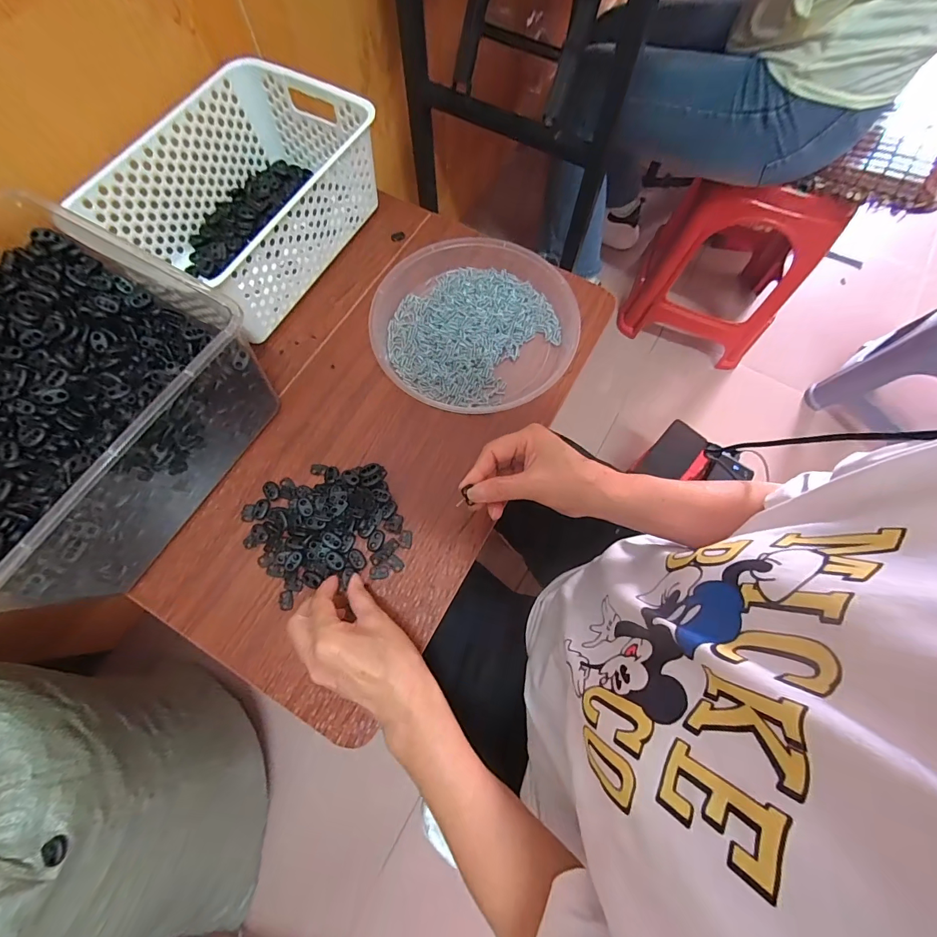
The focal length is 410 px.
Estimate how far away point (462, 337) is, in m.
0.466
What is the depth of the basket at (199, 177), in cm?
49.1
